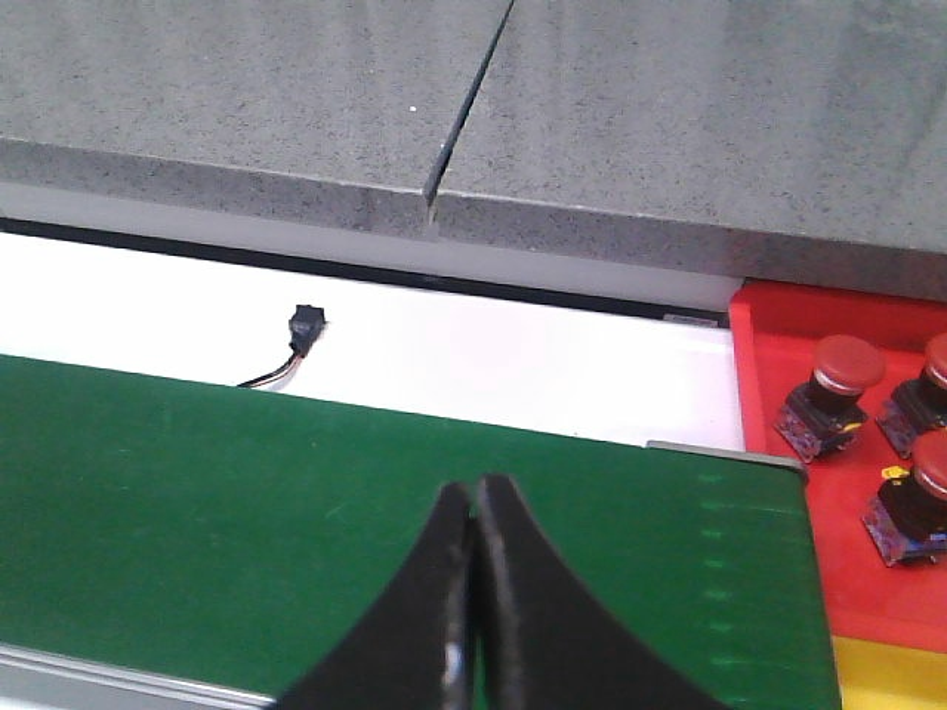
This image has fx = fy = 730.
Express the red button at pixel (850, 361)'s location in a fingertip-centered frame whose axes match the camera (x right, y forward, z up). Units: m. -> (0.206, 0.286, 0.019)
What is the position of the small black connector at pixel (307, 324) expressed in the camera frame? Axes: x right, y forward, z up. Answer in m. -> (-0.114, 0.513, 0.010)
